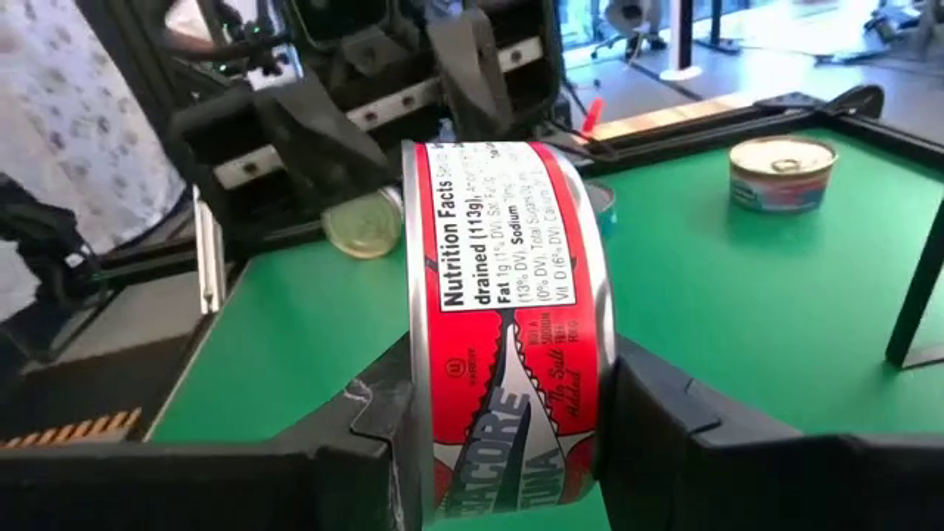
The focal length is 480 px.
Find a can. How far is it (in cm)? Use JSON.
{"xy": [502, 332], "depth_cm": 7.9}
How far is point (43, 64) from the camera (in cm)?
239.7
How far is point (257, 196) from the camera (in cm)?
22.8
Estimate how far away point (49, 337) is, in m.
2.18
